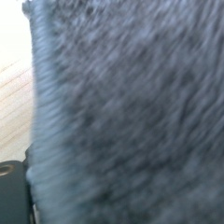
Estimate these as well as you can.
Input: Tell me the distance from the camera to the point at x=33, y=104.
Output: 119 mm
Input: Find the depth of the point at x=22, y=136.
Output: 113 mm
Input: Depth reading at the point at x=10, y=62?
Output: 144 mm
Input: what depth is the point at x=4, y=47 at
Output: 153 mm
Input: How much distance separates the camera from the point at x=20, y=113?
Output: 123 mm
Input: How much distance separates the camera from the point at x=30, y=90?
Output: 128 mm
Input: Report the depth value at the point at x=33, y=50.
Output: 135 mm
